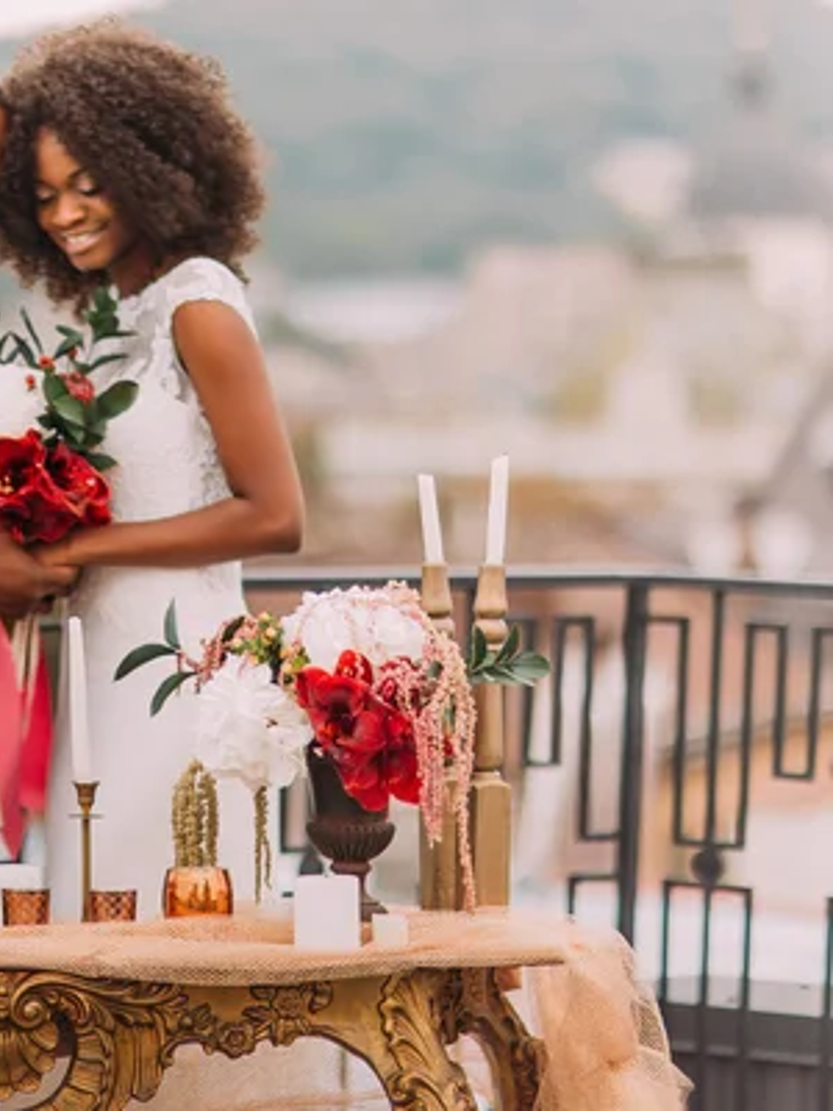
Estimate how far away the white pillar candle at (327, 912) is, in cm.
489.1
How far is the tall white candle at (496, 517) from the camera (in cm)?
533.2
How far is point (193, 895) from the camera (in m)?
5.230
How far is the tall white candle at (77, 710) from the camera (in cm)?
528.5
